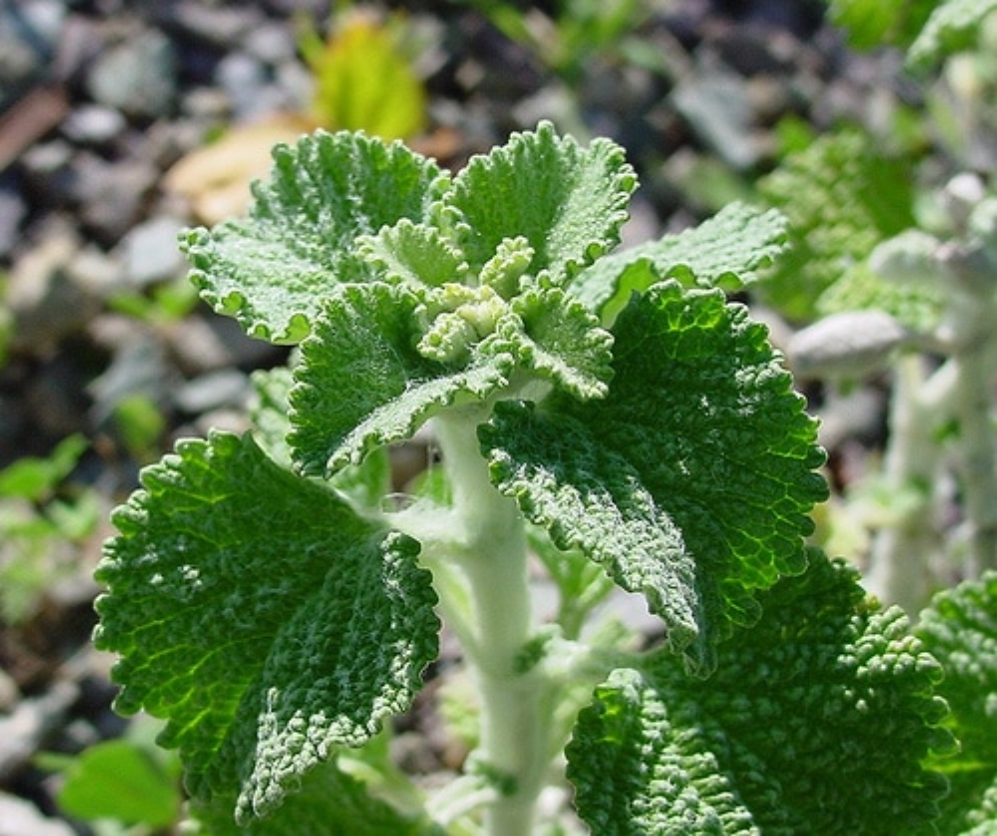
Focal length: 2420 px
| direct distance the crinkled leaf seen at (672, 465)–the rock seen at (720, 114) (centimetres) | 18.7 |
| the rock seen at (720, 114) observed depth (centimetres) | 40.1 |
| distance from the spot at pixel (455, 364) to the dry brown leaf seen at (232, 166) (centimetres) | 16.6 |
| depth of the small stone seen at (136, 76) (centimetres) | 40.3 |
